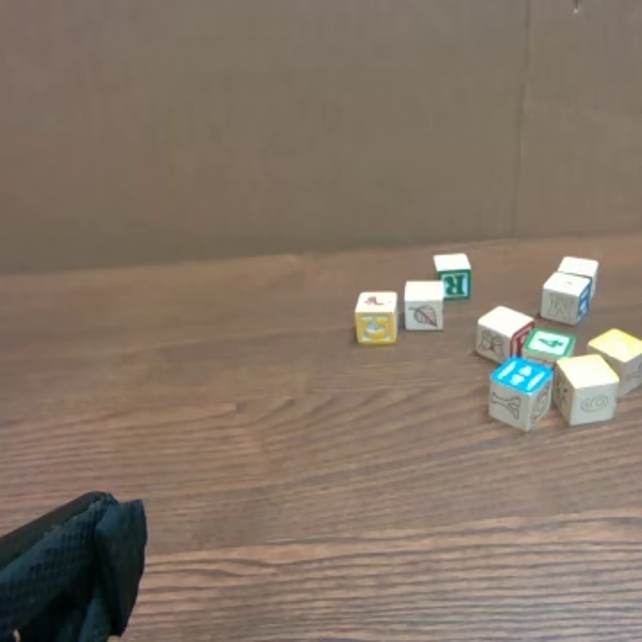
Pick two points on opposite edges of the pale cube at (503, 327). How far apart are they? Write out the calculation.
Real span ≈ 3.9 cm
Edges: (490, 359), (511, 310)
Span in pixels = √((511 − 490)² + (359 − 310)²) = 53 px
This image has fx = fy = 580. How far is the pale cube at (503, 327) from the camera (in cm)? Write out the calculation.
Distance from the camera = focal length × real span / span in pixels = 580 × 3.9 / 53 = 42.7 cm
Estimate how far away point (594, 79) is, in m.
0.561
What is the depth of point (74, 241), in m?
0.635
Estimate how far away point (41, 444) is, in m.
0.368
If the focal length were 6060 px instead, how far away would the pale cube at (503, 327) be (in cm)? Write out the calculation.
Distance from the camera = focal length × real span / span in pixels = 6060 × 3.9 / 53 = 445.9 cm
